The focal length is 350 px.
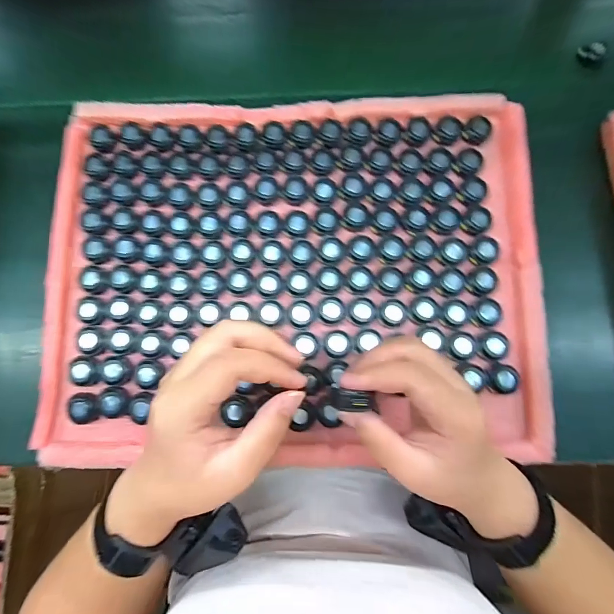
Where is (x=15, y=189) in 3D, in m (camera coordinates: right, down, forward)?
(-0.376, -0.152, 0.457)

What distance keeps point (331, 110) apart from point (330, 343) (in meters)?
0.252

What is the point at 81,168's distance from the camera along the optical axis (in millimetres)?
387

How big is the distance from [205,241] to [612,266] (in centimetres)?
43.1

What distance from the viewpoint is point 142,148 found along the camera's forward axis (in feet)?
1.285

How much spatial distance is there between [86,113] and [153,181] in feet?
0.361

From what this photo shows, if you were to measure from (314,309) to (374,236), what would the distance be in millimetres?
98

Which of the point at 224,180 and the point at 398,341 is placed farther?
the point at 224,180

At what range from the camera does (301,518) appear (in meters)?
0.338

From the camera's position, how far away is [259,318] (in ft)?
1.154

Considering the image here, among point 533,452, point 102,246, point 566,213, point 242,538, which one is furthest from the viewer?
point 566,213

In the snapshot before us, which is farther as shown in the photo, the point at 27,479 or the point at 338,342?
the point at 27,479

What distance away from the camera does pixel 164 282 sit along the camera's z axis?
361 mm

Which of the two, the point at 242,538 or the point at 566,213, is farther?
the point at 566,213

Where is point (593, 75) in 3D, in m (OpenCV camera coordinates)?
(0.343, -0.278, 0.425)

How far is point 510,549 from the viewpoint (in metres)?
0.242

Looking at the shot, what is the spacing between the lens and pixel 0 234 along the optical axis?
44.0cm

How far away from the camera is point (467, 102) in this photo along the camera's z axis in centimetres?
38.2

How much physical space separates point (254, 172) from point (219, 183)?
0.039 metres

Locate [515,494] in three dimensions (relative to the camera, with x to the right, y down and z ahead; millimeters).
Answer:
(143, 129, 244)

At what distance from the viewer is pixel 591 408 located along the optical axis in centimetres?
38.9

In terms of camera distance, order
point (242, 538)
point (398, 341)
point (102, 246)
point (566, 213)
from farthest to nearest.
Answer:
point (566, 213), point (102, 246), point (242, 538), point (398, 341)

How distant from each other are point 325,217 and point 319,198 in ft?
0.070
